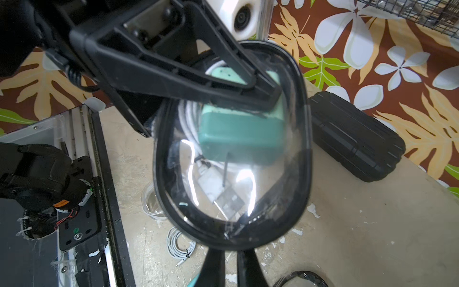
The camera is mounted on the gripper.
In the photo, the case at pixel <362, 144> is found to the right of the gripper.
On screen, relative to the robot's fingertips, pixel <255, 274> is lower.
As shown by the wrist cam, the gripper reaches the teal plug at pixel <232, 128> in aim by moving up.
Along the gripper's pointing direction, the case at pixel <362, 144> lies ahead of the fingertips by 0.281 m.
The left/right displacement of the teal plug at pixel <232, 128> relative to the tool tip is 0.001 m to the right.
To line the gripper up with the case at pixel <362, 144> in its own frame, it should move 0.316 m to the right and 0.085 m down.
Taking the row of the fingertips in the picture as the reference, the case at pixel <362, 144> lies above it.
